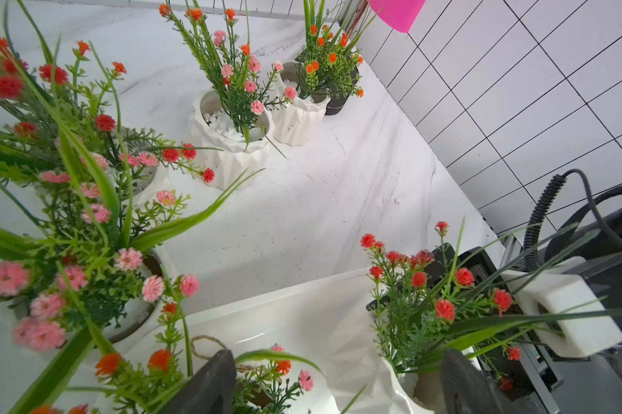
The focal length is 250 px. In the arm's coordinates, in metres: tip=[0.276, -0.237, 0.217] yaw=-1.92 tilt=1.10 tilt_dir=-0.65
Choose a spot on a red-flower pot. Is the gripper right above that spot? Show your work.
Red-flower pot: at (370, 403)
Going straight down, the gripper lands at: (230, 374)
Offset right in the picture ≈ 0.082 m
Offset up in the picture ≈ -0.019 m
Picture right, in the arm's axes = (cos(yaw), sin(yaw)) = (cos(-1.92), sin(-1.92)) = (-0.342, -0.940)
Picture up, in the arm's axes = (-sin(yaw), cos(yaw)) = (0.940, -0.342)
Move = offset right × picture right + offset up × picture up = 0.082 × (-0.342, -0.940) + (-0.019) × (0.940, -0.342) = (-0.046, -0.071) m
Goal = tip + move = (0.276, -0.237) + (-0.046, -0.071) = (0.230, -0.308) m
Distance to move = √((-0.046)² + (-0.071)²) = 0.085 m
Lined up (within 0.02 m)? 0.085 ≥ 0.02, so no
